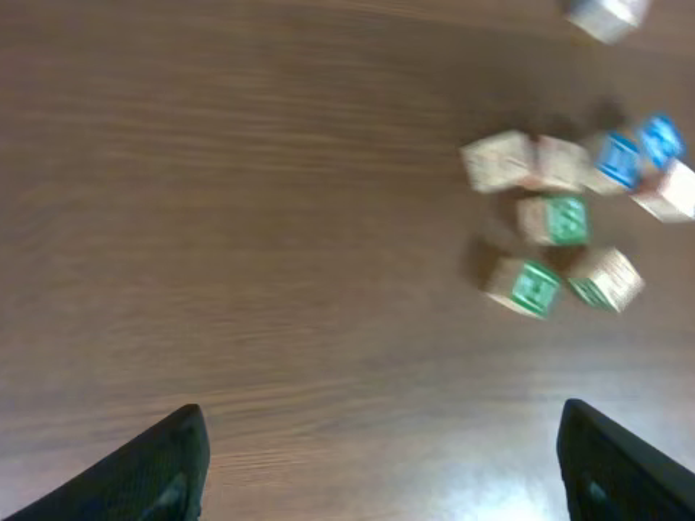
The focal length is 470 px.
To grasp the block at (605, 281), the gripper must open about 1.7 in.
